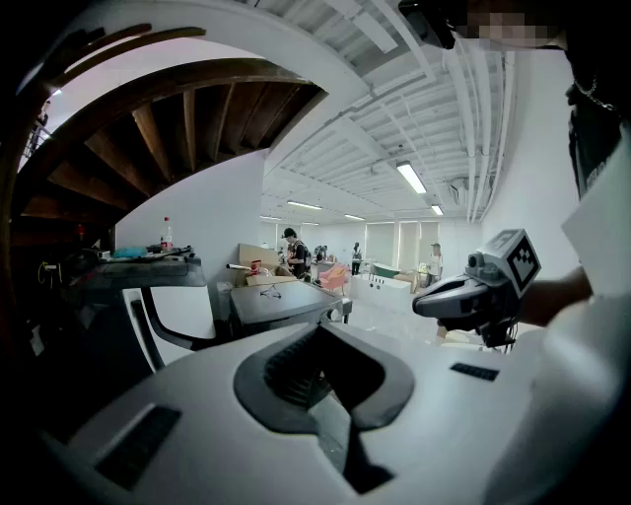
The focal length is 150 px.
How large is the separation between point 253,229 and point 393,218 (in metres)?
5.423

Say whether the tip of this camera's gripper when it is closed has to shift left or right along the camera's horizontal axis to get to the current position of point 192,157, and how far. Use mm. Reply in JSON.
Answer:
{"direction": "left", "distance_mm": 1174}

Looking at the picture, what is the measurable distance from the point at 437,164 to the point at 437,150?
0.423 metres

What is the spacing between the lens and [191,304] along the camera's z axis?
1.760 feet

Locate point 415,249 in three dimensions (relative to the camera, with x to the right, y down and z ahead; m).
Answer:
(3.885, -0.137, 5.195)

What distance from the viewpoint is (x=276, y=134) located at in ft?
5.296

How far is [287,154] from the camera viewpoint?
1826 mm

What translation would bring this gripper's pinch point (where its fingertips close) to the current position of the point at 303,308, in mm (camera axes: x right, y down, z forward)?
(-77, 247, 663)

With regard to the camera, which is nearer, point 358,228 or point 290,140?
point 290,140

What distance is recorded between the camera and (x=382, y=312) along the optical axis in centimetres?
308.3

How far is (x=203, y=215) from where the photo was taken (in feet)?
4.937

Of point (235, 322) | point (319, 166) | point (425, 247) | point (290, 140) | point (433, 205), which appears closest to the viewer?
point (235, 322)

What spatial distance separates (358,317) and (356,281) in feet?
4.414

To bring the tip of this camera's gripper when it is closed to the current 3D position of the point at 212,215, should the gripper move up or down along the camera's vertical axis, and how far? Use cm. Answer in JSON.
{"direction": "up", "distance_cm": 50.5}

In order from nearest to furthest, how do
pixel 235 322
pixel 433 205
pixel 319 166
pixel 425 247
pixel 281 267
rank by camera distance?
pixel 235 322
pixel 281 267
pixel 319 166
pixel 433 205
pixel 425 247

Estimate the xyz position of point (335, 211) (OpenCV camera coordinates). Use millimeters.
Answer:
(726, -1510, 5345)

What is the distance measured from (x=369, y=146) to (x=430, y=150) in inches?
38.39

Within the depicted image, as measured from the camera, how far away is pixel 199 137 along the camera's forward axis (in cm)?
94.7

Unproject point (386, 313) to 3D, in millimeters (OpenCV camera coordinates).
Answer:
(1599, 1369, 3042)

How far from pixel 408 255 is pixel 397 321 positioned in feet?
11.886

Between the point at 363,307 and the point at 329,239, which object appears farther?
the point at 329,239

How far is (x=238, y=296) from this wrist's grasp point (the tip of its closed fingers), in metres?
0.913

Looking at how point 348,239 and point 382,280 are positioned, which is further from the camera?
point 348,239

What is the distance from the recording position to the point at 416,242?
5175mm

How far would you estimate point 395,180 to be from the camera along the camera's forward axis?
2.856 meters

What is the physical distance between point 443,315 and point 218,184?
2166mm

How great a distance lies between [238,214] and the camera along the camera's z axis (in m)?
1.802
